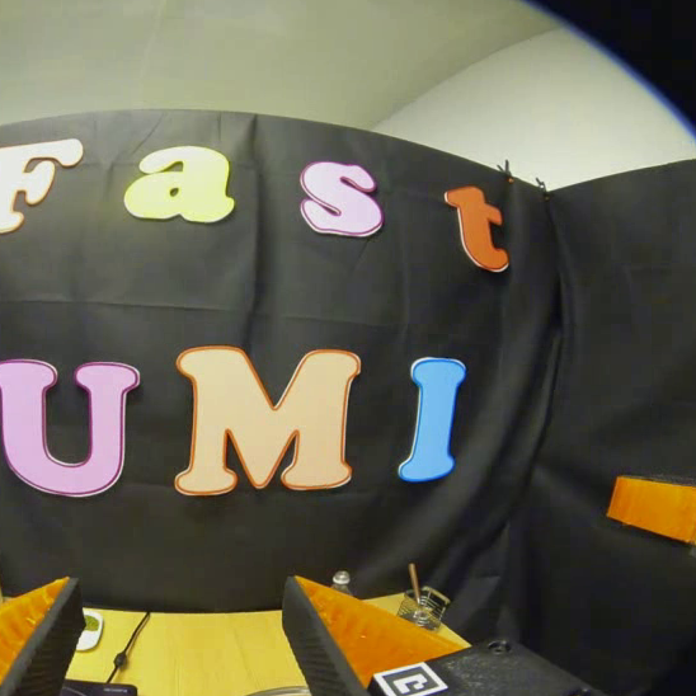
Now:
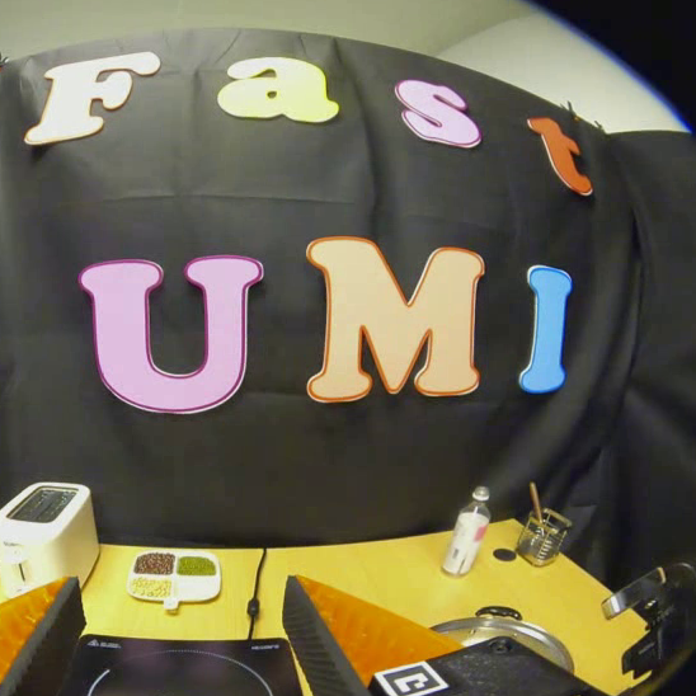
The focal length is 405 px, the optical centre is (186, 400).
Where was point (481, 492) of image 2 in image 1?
[342, 576]
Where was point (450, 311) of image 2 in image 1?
[319, 412]
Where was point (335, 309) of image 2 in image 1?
[201, 414]
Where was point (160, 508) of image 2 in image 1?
[53, 573]
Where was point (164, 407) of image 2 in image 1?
[56, 489]
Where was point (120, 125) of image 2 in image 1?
[36, 222]
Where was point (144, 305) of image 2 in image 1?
[41, 401]
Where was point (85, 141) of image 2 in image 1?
[5, 237]
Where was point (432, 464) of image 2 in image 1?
[306, 546]
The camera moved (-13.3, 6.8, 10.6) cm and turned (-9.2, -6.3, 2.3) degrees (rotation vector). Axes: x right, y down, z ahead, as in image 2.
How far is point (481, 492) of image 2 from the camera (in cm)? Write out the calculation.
Same point in image 1: (342, 576)
Lens distortion: too large to triangulate
Depth ≈ 51.6 cm
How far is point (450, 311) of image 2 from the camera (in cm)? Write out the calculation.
Same point in image 1: (319, 412)
Lens distortion: too large to triangulate
Depth ≈ 58.4 cm
